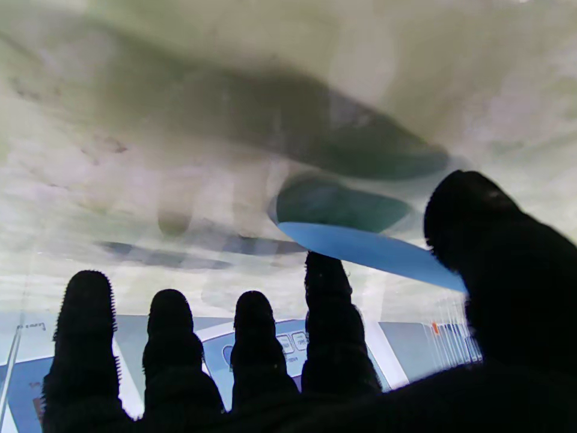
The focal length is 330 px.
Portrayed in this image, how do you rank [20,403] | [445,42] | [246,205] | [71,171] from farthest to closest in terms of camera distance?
[20,403] → [246,205] → [71,171] → [445,42]

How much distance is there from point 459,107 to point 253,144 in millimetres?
50

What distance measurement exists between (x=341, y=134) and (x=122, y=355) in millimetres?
386

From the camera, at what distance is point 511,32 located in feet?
0.208

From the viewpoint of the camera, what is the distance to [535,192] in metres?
0.132

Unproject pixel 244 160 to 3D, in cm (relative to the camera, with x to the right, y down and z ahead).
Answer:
(-1.2, -1.6, 9.2)

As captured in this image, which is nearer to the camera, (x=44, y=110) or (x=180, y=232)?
(x=44, y=110)

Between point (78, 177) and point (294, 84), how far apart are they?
0.068 metres

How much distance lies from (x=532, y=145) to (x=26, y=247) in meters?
0.192

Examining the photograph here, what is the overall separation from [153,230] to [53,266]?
0.258 feet

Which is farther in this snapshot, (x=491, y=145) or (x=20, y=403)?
(x=20, y=403)

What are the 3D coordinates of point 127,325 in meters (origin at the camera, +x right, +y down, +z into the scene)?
(-0.194, 0.130, 0.377)

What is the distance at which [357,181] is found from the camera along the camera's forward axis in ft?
0.361

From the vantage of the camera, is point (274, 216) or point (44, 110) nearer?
point (44, 110)

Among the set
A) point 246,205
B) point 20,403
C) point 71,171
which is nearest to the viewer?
point 71,171

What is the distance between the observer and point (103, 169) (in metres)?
0.089

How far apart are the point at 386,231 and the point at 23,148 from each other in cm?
14.2

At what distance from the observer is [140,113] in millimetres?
71

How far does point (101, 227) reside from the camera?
124mm

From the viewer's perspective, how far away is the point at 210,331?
432mm

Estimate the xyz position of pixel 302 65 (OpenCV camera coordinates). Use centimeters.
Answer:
(0.3, -2.9, 6.4)

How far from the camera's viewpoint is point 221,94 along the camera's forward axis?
6.8cm

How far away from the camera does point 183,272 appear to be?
19.4cm
